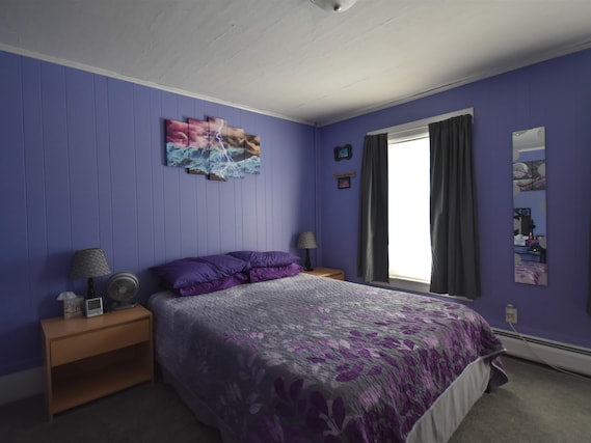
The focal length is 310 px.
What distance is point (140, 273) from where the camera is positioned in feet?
8.91

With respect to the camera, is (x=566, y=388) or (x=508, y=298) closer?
(x=566, y=388)

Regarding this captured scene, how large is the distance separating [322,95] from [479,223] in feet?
6.63

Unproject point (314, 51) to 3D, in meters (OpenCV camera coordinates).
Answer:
(0.14, -1.32, 2.38)

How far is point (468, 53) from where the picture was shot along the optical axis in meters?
2.51

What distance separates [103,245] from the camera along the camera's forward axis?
252 centimetres

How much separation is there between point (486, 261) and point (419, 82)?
72.0 inches

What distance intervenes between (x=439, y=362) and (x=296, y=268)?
1920 mm

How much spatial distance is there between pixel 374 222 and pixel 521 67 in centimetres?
194

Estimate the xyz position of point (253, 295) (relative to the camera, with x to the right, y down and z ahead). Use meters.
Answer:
(-0.35, 0.62, 2.55)

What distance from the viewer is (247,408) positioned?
1388 mm

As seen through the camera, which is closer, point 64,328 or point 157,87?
point 64,328

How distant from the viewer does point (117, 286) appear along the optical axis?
7.87ft

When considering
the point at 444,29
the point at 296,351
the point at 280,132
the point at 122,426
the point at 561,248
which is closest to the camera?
the point at 296,351

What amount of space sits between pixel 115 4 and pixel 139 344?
2444 millimetres

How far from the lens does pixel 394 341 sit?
64.0 inches

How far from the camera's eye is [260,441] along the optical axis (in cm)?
126

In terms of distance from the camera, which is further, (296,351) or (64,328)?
(64,328)

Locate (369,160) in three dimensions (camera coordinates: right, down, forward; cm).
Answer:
(88, -74, 375)

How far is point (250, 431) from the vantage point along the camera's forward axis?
4.36 ft

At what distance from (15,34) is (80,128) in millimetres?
675

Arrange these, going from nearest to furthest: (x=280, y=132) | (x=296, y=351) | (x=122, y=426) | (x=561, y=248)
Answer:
(x=296, y=351) < (x=122, y=426) < (x=561, y=248) < (x=280, y=132)

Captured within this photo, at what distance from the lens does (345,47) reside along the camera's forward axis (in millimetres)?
2345
